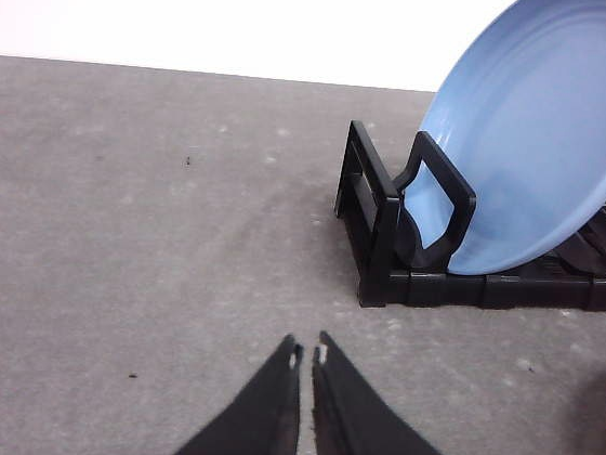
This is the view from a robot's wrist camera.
deeper object, the spot at (317,36) vs the rack at pixel (402,254):
The spot at (317,36)
deeper object, the blue plate at pixel (543,122) vs the spot at (240,111):
The spot at (240,111)
deeper object, the spot at (280,171) vs the spot at (317,138):
The spot at (317,138)
deeper object, the spot at (464,404) vs the spot at (333,35):
The spot at (333,35)
the spot at (108,379) camera distance:
25 centimeters
the blue plate at pixel (543,122) ↔ the rack at pixel (402,254) distance:
12 centimeters
